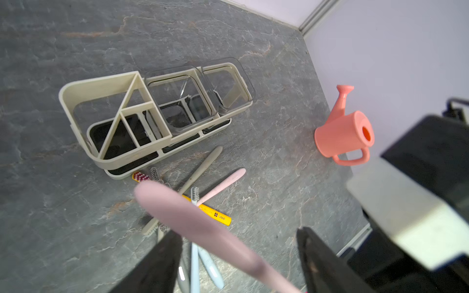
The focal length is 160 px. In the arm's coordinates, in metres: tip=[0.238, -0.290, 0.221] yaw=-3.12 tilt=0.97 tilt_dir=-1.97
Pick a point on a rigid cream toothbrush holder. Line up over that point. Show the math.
Rigid cream toothbrush holder: at (83, 90)
Spot straight below the gripper: (236, 237)
Gap right in the picture ≈ -0.117 m
Gap up in the picture ≈ 0.120 m
Picture right, in the arm's axes = (cos(yaw), sin(yaw)) = (cos(-3.12), sin(-3.12)) = (-1.000, -0.022)
Picture up, in the arm's axes = (-sin(yaw), cos(yaw)) = (0.022, -1.000)
Move = gap right · picture right + gap up · picture up = -0.117 · (-1.000, -0.022) + 0.120 · (0.022, -1.000) = (0.120, -0.117) m
New position = tip + move = (0.238, -0.290) + (0.120, -0.117) = (0.358, -0.407) m
Distance to move = √(0.120² + (-0.117)²) = 0.168 m
Lined up before moving (within 0.02 m)? 0.168 ≥ 0.02, so no
